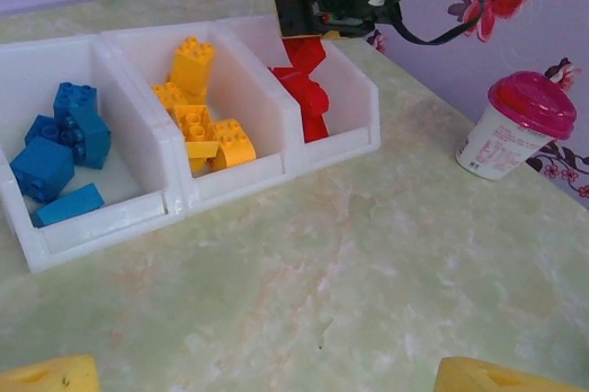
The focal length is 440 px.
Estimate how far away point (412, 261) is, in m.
0.436
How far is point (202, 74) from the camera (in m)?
0.429
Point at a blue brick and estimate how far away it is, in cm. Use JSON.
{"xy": [42, 168], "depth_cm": 34.5}
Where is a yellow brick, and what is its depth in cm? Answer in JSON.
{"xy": [234, 144], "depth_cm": 40.9}
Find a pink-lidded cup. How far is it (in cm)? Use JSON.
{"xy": [529, 114], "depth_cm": 46.6}
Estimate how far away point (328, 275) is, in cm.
39.9
